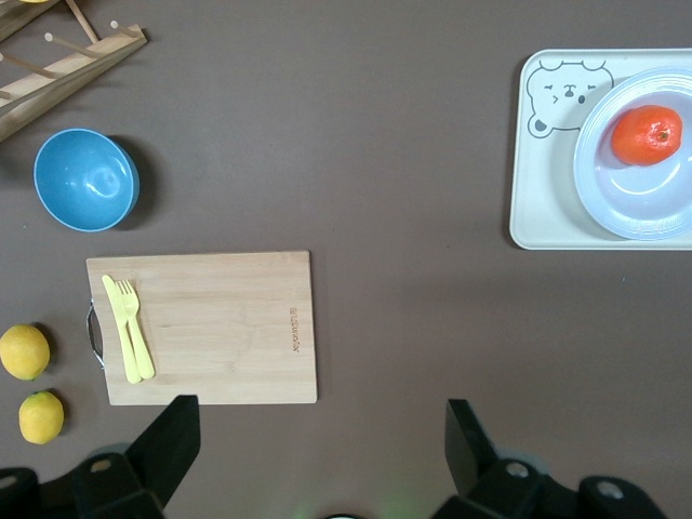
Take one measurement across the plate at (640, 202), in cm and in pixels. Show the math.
Physical size ≈ 21.8 cm
Edge pixels: (633, 77), (633, 239)
Size in the image = 239 - 77 = 162 px
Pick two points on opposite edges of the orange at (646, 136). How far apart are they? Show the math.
Physical size ≈ 7.5 cm
Edge pixels: (646, 105), (646, 164)
Size in the image = 164 - 105 = 59 px
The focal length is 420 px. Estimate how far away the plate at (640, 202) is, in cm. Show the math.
Depth = focal length · physical size / size in the image = 420 · 21.8 / 162 = 56.5 cm
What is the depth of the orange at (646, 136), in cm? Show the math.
Depth = focal length · physical size / size in the image = 420 · 7.5 / 59 = 53.4 cm
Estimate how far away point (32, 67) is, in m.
0.511
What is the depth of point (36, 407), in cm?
63.6
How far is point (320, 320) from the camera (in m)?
0.634
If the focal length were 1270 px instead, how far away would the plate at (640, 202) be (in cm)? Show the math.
Depth = focal length · physical size / size in the image = 1270 · 21.8 / 162 = 170.9 cm
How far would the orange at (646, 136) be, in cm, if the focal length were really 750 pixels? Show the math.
Depth = focal length · physical size / size in the image = 750 · 7.5 / 59 = 95.3 cm
